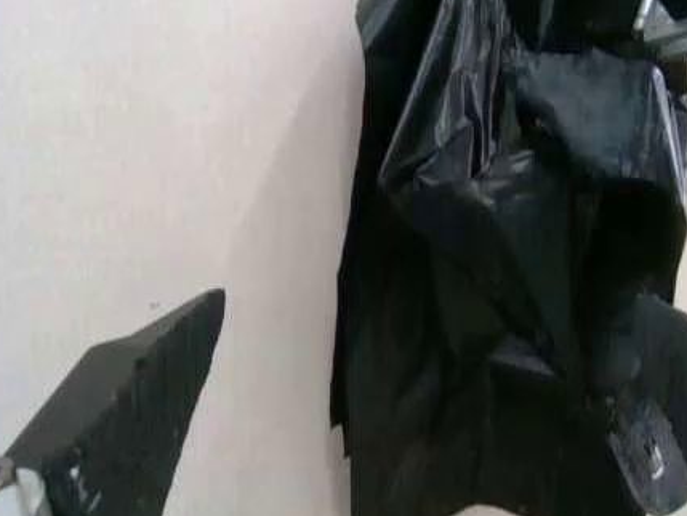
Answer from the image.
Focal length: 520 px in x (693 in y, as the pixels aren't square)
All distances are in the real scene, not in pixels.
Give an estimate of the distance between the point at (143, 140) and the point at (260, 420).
19.9 centimeters.
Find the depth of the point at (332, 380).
47.0 centimeters.
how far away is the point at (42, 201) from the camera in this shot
39.5 centimeters.
